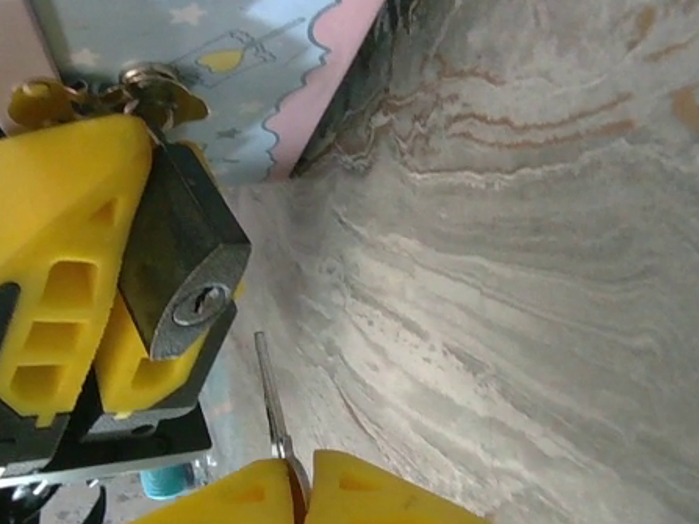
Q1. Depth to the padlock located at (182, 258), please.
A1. 11 cm

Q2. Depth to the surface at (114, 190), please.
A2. 11 cm

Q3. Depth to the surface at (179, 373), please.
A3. 14 cm

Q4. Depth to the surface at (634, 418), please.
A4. 9 cm

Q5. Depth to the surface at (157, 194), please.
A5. 11 cm

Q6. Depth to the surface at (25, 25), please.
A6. 9 cm

